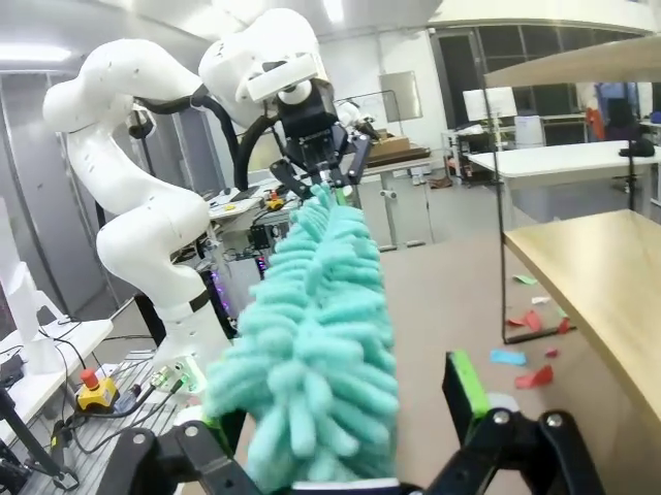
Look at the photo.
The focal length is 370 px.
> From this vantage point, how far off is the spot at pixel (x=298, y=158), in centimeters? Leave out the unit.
45.3
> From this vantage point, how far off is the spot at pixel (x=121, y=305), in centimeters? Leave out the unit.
340.5
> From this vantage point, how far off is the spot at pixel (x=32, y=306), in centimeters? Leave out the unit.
71.1
